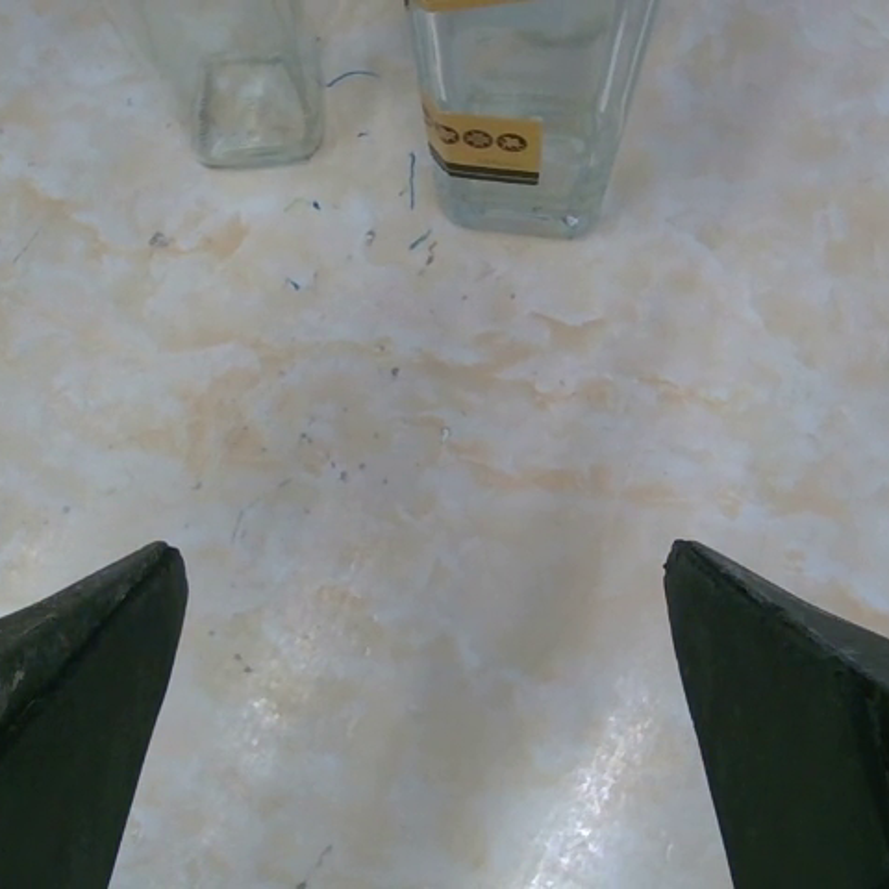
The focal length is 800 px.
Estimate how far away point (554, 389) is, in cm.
29.6
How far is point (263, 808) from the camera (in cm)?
27.1
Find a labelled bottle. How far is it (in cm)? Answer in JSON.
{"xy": [530, 63], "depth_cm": 21.3}
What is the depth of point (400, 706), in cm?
27.6
